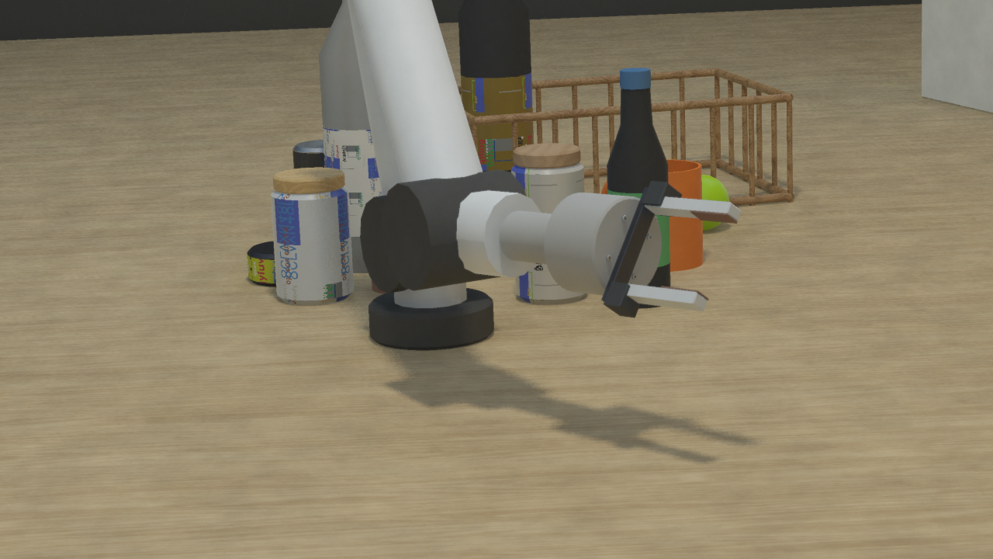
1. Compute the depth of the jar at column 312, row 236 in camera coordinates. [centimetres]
219cm
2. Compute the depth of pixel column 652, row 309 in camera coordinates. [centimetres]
214cm
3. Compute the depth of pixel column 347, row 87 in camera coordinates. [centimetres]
230cm
